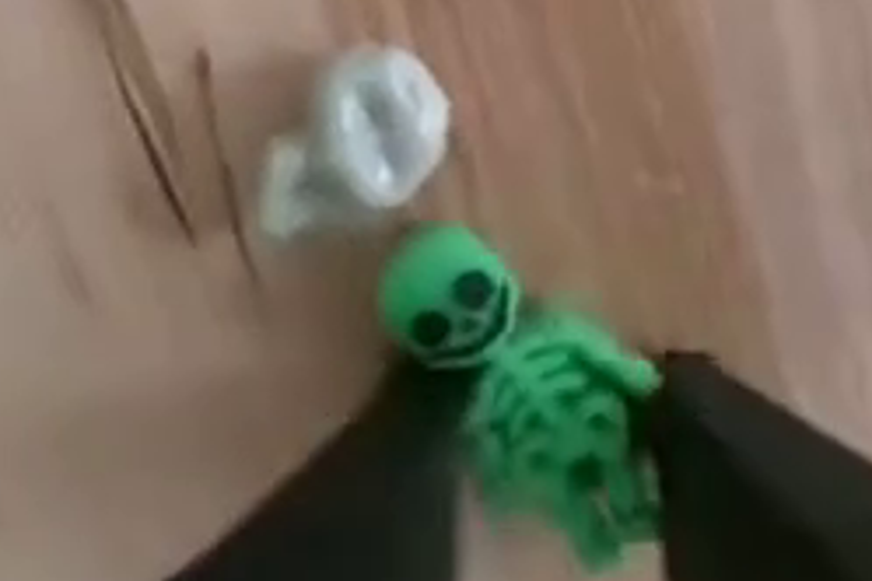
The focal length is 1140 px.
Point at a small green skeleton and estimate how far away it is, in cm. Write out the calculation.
Location: (562, 386)
Edges: (472, 466), (580, 319)
Size in pixels = √((580 - 472)² + (466 - 319)²) = 182 px
Actual size ≈ 1.6 cm
Distance = focal length × actual size / size in pixels = 1140 × 1.6 / 182 = 10.0 cm
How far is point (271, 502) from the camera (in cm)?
7.4
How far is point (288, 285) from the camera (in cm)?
10.3
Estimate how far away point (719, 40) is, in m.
0.100
